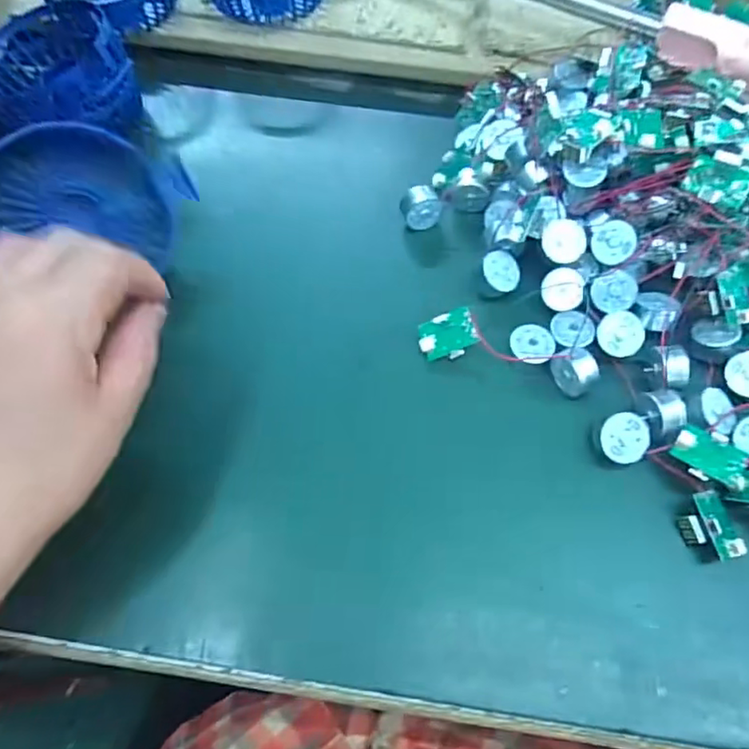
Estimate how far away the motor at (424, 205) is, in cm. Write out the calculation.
Opposite edges: (421, 185), (421, 231)
Actual span ≈ 2.8 cm
Span in the image = 231 - 185 = 46 px
Focal length ≈ 590 px
Distance = focal length · actual span / span in the image = 590 · 2.8 / 46 = 35.9 cm
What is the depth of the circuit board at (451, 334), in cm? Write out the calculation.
Opposite edges: (418, 347), (475, 326)
Actual span ≈ 3.2 cm
Span in the image = √((475 - 418)² + (347 - 326)²) = 61 px
Distance = focal length · actual span / span in the image = 590 · 3.2 / 61 = 31.0 cm
